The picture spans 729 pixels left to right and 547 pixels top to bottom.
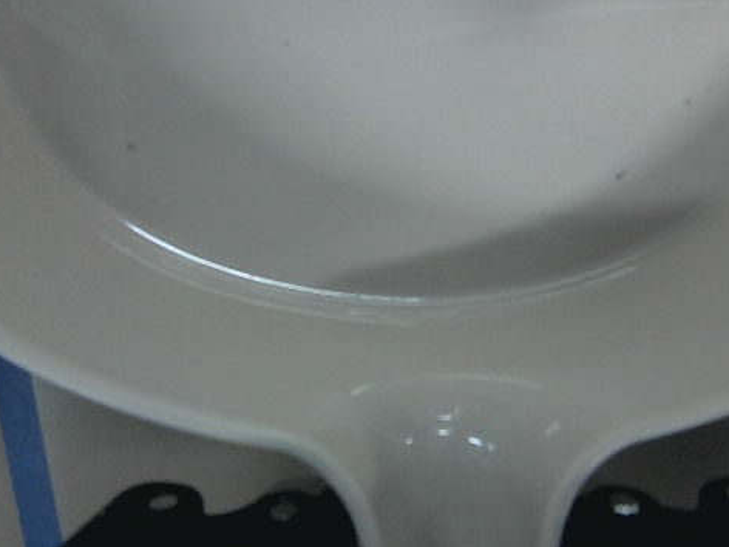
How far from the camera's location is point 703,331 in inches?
5.88

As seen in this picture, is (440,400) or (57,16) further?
(57,16)

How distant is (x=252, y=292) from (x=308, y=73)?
0.05 meters

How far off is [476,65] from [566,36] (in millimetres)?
22

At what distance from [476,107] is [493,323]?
0.167ft

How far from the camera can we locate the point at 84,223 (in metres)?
0.16

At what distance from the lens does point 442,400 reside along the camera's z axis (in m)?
0.14

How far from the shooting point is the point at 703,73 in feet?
0.55

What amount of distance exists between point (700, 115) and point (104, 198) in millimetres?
142

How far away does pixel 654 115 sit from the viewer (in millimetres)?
169

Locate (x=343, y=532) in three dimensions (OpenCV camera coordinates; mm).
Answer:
(-3, 36, 100)

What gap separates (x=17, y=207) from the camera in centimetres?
14.5

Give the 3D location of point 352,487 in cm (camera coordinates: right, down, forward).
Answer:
(-0.2, 3.5, 11.9)

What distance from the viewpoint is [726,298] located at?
153 mm

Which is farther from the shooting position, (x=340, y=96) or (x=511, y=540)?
(x=340, y=96)

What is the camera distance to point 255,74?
0.17 metres

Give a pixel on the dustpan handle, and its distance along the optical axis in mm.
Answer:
(453,518), 125 mm

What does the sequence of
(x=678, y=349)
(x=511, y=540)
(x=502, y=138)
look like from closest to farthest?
(x=511, y=540) → (x=678, y=349) → (x=502, y=138)
